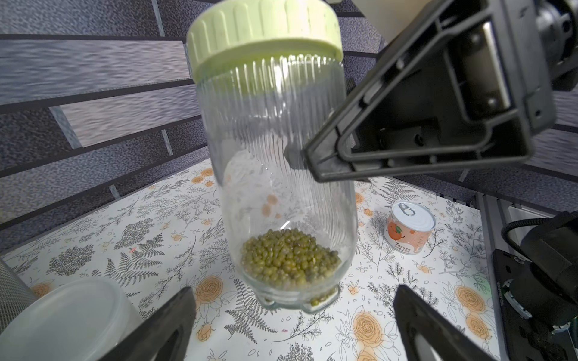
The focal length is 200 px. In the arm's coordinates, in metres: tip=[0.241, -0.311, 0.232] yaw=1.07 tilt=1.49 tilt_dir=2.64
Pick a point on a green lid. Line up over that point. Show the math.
Green lid: at (243, 30)
Spot straight below the gripper: (292, 313)
Gap right in the image ≈ -0.019 m
Gap up in the image ≈ 0.037 m
Image right, in the arm's axes = (cos(yaw), sin(yaw)) = (cos(1.07), sin(1.07)) = (0.480, 0.877)
Image up, in the arm's axes = (-sin(yaw), cos(yaw)) = (-0.877, 0.480)
Move = gap right × image right + gap up × image up = -0.019 × (0.480, 0.877) + 0.037 × (-0.877, 0.480) = (-0.042, 0.001) m
New position = tip + move = (0.241, -0.311) + (-0.042, 0.001) = (0.199, -0.310) m
Length of the move = √((-0.042)² + 0.001²) = 0.042 m
Lined up to begin with (within 0.02 m)? 0.042 ≥ 0.02, so no
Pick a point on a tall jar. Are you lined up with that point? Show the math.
Tall jar: at (265, 53)
Spot straight below the gripper: (292, 313)
Gap right in the image ≈ -0.011 m
Gap up in the image ≈ 0.036 m
Image right, in the arm's axes = (cos(yaw), sin(yaw)) = (cos(1.07), sin(1.07)) = (0.480, 0.877)
Image up, in the arm's axes = (-sin(yaw), cos(yaw)) = (-0.877, 0.480)
Move = gap right × image right + gap up × image up = -0.011 × (0.480, 0.877) + 0.036 × (-0.877, 0.480) = (-0.037, 0.008) m
New position = tip + move = (0.241, -0.311) + (-0.037, 0.008) = (0.204, -0.303) m
Length of the move = √((-0.037)² + 0.008²) = 0.038 m
Lined up (within 0.02 m)? 0.038 ≥ 0.02, so no
